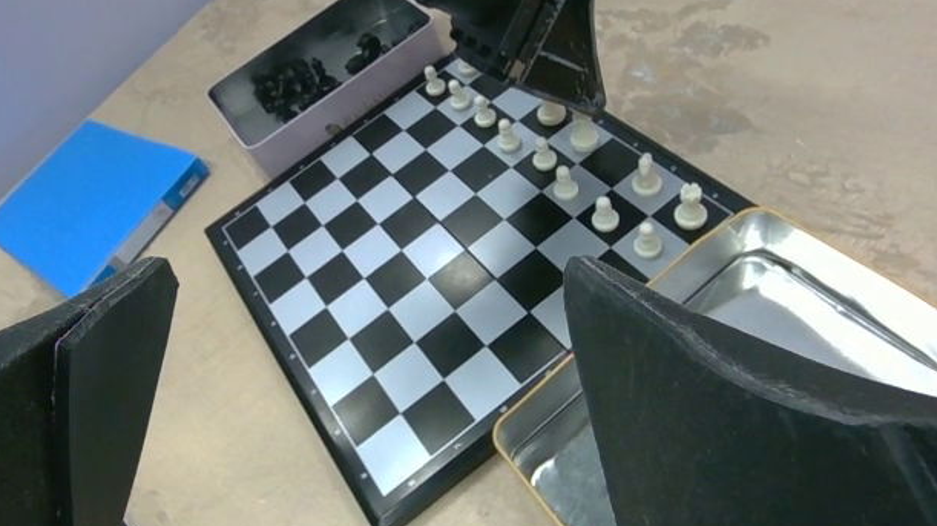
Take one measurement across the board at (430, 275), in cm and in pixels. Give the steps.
Physical size: about 28.0 cm
Edges: (293, 387), (619, 123)
Apparent size = sqrt((619 - 293)^2 + (387 - 123)^2) = 419 px
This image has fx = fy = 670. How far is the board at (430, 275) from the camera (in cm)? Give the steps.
Distance from the camera = focal length * physical size / apparent size = 670 * 28.0 / 419 = 44.8 cm
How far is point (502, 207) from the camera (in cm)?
44.5
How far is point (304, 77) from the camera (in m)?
0.620
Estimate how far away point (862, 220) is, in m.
0.373
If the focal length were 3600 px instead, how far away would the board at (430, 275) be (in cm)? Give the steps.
Distance from the camera = focal length * physical size / apparent size = 3600 * 28.0 / 419 = 240.6 cm
